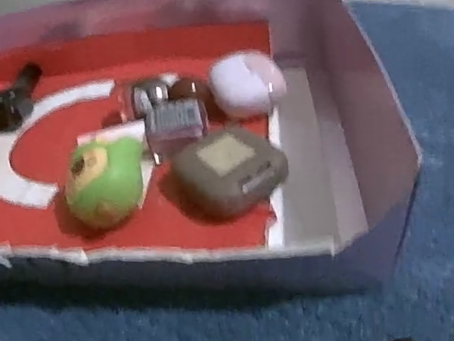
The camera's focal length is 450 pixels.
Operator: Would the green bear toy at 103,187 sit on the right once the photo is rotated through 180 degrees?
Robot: Yes
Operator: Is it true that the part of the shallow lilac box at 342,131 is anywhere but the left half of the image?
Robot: Yes
